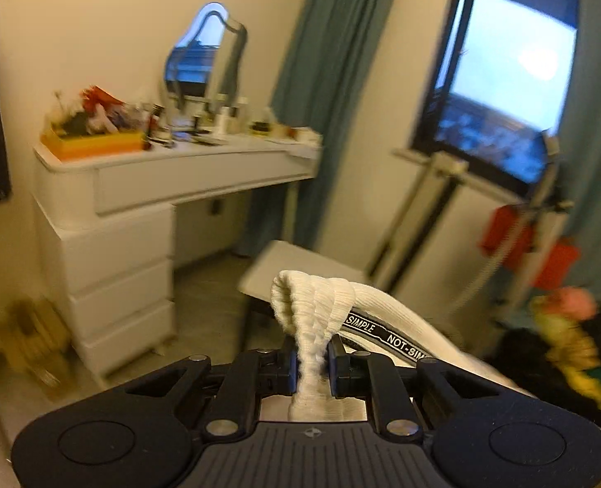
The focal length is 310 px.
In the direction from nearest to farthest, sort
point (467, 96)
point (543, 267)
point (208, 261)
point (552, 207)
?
point (552, 207), point (543, 267), point (467, 96), point (208, 261)

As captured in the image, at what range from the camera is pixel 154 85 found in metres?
0.874

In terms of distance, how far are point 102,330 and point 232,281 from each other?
836mm

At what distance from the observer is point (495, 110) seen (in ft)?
3.946

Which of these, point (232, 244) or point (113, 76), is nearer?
point (113, 76)

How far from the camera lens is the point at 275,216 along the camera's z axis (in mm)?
1644

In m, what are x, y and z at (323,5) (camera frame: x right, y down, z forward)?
(0.097, -1.205, 1.205)

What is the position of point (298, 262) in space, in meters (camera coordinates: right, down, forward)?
(-0.006, 0.060, 1.017)

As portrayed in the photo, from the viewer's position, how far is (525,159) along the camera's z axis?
1.173 m

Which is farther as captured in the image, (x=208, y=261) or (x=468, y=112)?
(x=208, y=261)

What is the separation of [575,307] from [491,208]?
60.0cm

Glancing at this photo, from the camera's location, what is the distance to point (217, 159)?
874 millimetres

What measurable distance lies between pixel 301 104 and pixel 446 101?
0.730 meters

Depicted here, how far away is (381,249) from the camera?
108.9cm

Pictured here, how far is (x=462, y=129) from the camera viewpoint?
1315 mm

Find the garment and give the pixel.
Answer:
[310,302]

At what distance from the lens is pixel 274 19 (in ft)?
3.878

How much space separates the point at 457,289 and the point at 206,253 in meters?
1.325
